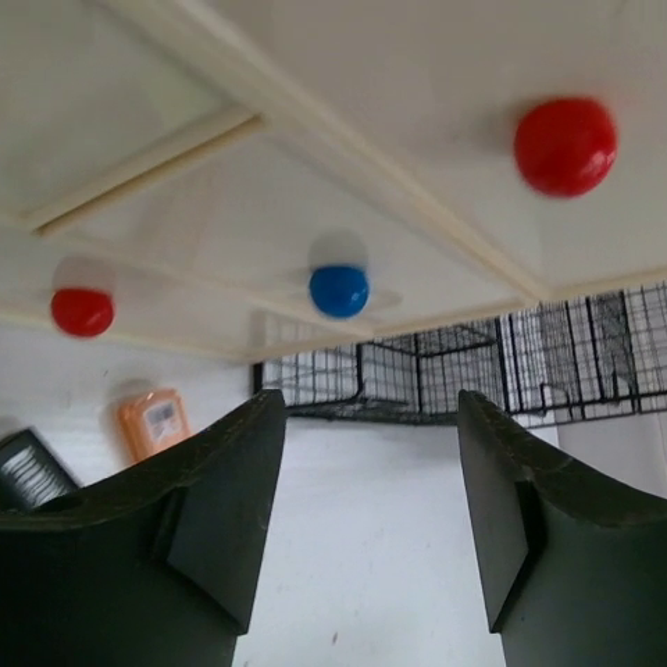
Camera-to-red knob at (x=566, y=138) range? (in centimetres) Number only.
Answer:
10
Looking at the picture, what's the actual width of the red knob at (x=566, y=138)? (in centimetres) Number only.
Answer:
2
